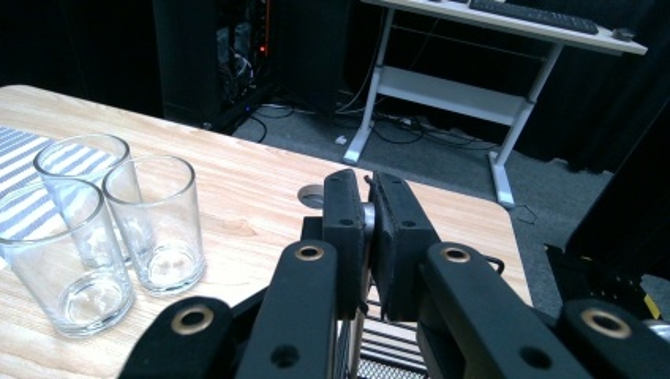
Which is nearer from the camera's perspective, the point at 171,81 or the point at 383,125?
the point at 171,81

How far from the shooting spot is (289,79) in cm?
191.0

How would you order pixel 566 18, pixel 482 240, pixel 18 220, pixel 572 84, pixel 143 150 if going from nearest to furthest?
pixel 18 220 → pixel 482 240 → pixel 143 150 → pixel 566 18 → pixel 572 84

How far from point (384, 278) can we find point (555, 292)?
54.33 inches

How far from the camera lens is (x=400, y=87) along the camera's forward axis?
1.74 m

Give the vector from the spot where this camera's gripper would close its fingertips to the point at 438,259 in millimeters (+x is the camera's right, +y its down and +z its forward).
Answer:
(13, 8, -42)

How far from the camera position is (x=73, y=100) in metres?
0.55

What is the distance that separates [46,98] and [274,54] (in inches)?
60.15

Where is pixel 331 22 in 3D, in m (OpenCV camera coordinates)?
(-0.013, -0.735, 1.506)

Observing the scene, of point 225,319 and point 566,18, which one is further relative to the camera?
point 566,18

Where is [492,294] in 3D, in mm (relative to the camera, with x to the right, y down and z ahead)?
(28, 18, 60)

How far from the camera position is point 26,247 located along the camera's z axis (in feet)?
0.65

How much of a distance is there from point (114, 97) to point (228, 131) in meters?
0.49

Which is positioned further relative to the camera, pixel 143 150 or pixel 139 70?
pixel 139 70

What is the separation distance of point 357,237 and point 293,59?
75.31 inches

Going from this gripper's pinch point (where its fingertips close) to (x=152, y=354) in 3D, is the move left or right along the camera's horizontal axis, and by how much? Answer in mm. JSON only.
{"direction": "left", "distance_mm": 35}

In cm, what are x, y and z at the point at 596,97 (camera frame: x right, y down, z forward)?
(131.0, -46.2, 169.9)

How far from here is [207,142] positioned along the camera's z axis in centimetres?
49.8

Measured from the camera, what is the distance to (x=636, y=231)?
3.413 feet

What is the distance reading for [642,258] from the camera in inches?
41.01

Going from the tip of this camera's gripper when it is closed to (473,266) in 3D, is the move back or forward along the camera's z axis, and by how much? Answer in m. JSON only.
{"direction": "back", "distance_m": 0.045}

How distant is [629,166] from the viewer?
100.5 cm

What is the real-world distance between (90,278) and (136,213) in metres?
0.05

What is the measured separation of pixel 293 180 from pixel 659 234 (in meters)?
1.13

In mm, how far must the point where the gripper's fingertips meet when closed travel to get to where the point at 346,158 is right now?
1528

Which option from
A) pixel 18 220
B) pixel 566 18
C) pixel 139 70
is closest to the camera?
pixel 18 220

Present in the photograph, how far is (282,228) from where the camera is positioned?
1.255ft
